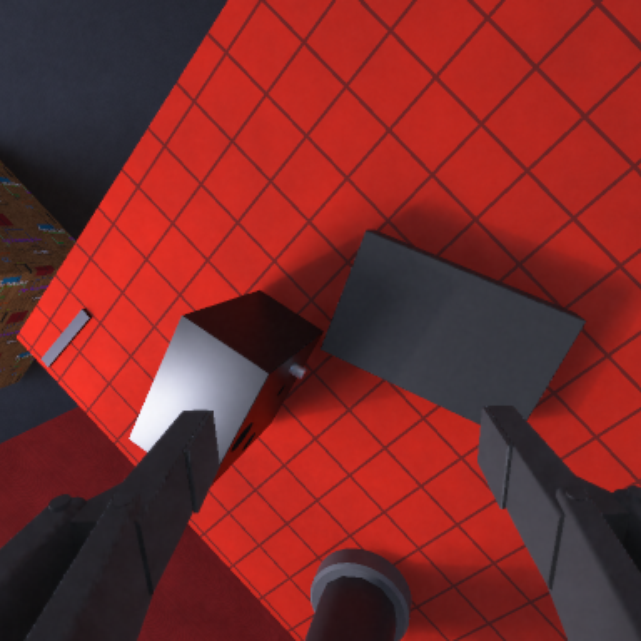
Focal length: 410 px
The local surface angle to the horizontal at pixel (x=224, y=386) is 0 degrees.
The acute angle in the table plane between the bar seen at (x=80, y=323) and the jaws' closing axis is 41 degrees.
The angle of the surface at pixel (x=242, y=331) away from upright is 0 degrees.
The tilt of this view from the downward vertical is 23 degrees.
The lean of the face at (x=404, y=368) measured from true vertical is 90 degrees.
